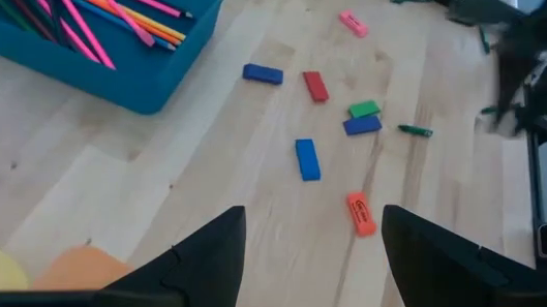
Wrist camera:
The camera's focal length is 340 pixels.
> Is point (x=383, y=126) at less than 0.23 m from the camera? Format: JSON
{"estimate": false}
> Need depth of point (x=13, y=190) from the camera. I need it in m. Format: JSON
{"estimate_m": 0.298}
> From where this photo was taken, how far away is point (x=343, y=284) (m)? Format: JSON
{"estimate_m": 0.321}
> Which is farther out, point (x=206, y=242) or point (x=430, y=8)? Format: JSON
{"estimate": "point (x=430, y=8)"}
